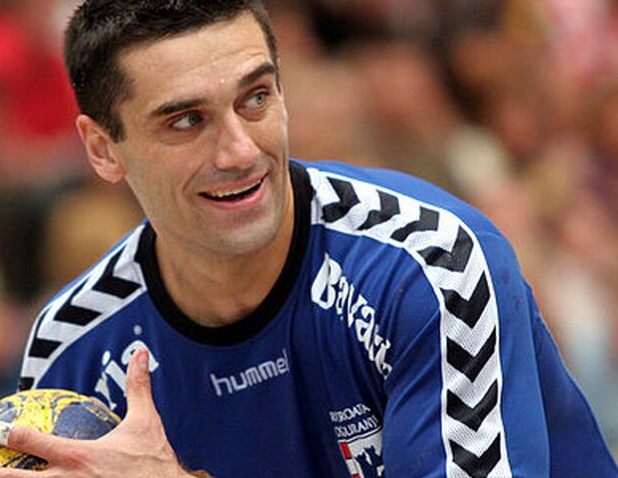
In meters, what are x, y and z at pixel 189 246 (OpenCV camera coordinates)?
(-0.29, 0.02, 8.08)

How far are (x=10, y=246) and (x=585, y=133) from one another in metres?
6.39

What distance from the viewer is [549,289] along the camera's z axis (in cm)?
1879

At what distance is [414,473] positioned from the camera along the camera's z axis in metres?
7.14

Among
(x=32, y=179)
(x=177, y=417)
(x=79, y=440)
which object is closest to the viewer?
(x=79, y=440)

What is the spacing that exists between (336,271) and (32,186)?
34.9 feet

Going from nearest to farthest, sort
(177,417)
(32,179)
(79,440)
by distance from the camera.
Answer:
1. (79,440)
2. (177,417)
3. (32,179)

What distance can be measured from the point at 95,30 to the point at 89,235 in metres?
8.84

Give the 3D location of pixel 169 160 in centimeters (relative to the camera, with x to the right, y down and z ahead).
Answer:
(-33, -18, 777)

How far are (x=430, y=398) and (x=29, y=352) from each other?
1.81 meters

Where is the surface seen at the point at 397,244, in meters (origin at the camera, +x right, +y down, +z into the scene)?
(0.20, 0.01, 7.63)

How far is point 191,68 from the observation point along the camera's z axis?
7.56m

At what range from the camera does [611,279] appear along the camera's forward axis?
20155mm

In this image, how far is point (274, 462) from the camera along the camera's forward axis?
314 inches

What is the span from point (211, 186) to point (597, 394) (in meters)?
11.2

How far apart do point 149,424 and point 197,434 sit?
113cm

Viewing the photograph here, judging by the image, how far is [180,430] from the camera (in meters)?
8.15

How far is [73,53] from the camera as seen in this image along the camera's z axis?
8135 mm

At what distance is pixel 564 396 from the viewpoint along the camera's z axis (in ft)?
26.2

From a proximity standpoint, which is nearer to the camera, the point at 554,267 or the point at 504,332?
the point at 504,332

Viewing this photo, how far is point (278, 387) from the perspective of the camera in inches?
312
